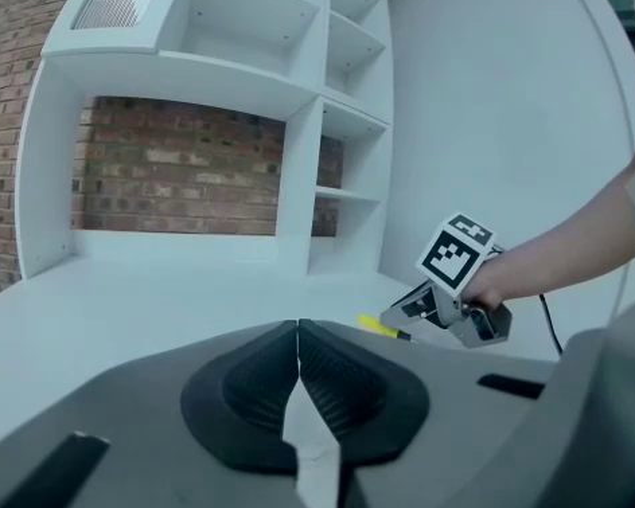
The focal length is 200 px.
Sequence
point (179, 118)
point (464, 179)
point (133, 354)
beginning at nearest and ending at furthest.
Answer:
point (133, 354)
point (179, 118)
point (464, 179)

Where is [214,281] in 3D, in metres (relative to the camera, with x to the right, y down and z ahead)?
(-0.246, 0.071, 0.456)

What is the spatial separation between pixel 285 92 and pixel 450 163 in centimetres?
75.5

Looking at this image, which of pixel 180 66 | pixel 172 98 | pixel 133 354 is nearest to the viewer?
pixel 133 354

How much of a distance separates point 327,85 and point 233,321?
905 mm

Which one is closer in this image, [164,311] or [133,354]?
[133,354]

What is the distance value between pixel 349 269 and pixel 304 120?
0.50 meters

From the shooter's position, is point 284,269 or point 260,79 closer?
point 260,79

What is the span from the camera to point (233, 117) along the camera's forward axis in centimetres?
59.2

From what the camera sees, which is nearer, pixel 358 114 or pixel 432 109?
pixel 358 114

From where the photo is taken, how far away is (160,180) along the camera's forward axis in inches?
20.97

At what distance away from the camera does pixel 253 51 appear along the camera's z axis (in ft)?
1.61

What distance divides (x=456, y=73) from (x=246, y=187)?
42.76 inches

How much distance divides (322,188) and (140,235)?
56.5cm

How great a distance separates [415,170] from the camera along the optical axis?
910 mm

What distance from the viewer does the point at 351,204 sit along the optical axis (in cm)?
77.1

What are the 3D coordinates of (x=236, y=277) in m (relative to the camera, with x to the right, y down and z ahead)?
(-0.210, 0.065, 0.503)

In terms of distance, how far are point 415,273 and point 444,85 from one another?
0.93 metres

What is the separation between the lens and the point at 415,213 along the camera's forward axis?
94.6 cm

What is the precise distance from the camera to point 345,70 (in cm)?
67.6

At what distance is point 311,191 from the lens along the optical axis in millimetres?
505

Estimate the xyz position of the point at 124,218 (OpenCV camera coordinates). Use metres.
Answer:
(-0.639, -0.100, 0.498)

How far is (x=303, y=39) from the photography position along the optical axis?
17.88 inches
